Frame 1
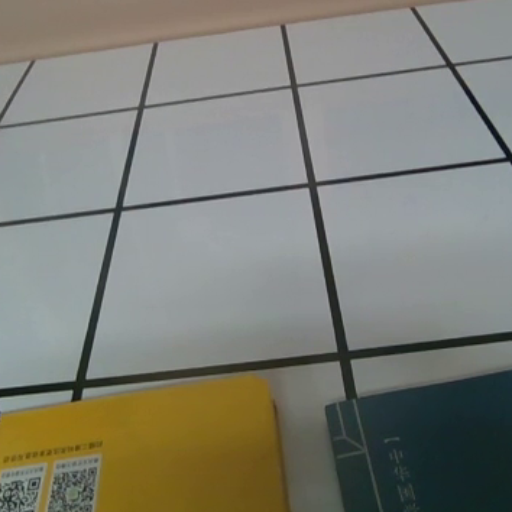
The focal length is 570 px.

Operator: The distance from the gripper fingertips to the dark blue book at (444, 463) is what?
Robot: 0.103 m
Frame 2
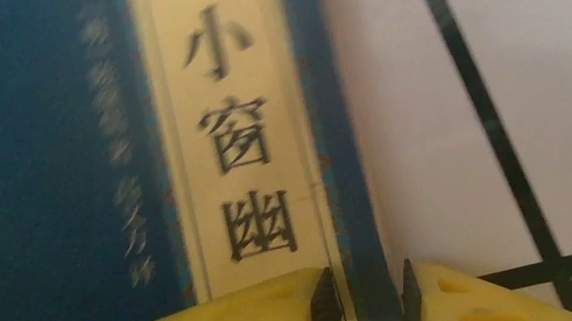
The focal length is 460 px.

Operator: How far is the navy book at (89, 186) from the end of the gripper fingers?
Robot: 0.074 m
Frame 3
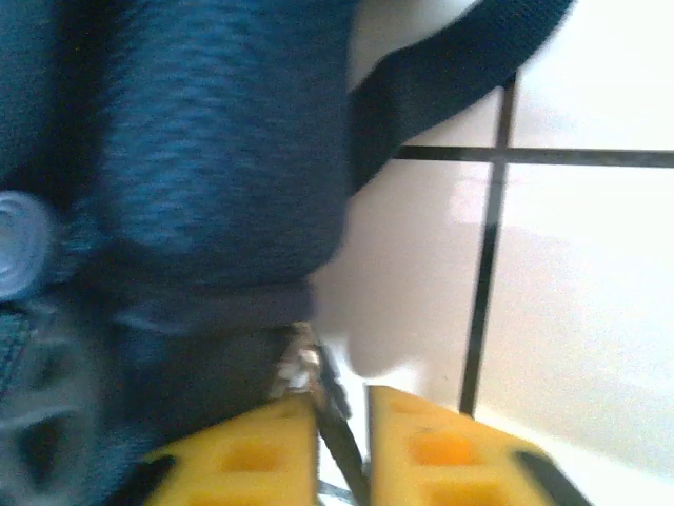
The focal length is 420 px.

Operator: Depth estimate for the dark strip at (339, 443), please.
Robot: 0.090 m
